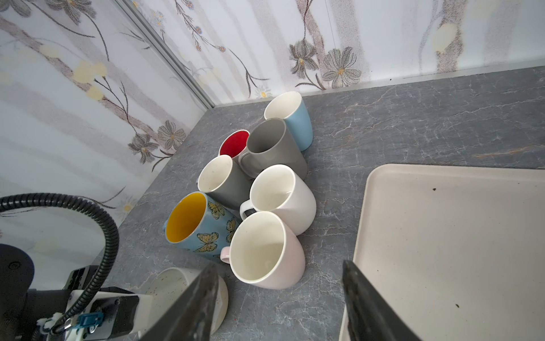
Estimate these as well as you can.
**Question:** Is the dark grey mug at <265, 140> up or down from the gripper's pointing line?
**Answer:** Down

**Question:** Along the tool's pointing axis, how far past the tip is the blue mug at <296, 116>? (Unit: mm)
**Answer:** 301 mm

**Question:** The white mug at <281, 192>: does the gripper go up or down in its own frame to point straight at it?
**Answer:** Down

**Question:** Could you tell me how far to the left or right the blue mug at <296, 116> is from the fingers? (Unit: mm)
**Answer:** 37 mm to the right

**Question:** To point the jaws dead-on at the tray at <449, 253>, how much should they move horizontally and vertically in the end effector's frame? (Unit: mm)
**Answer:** 204 mm to the right / 104 mm down

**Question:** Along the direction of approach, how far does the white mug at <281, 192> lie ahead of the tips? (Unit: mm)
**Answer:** 221 mm

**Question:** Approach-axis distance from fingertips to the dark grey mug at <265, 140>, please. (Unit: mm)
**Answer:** 295 mm

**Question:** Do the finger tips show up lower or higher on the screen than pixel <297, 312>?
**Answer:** Higher

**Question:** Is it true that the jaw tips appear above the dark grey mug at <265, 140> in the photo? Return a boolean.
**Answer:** False

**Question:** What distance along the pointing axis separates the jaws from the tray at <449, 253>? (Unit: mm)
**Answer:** 94 mm

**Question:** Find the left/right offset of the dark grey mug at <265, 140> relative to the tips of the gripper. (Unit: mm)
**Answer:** 21 mm to the left

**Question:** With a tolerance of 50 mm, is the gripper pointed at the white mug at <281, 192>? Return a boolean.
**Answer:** False

